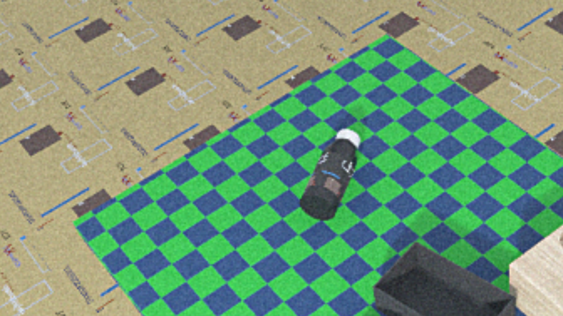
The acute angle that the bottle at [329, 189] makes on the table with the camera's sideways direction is 69 degrees.
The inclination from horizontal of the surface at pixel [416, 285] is 1 degree.
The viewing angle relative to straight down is 45 degrees.
